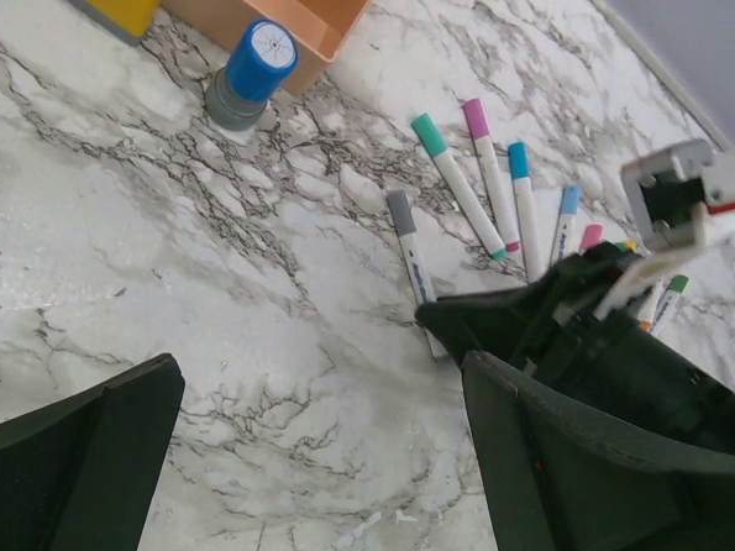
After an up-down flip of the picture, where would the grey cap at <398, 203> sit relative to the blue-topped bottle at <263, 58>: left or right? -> Right
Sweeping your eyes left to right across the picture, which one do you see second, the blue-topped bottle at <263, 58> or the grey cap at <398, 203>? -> The grey cap
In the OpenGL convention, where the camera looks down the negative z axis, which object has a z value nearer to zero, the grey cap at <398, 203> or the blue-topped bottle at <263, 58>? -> The blue-topped bottle
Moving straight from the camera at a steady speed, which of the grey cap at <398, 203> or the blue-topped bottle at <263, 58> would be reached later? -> The grey cap
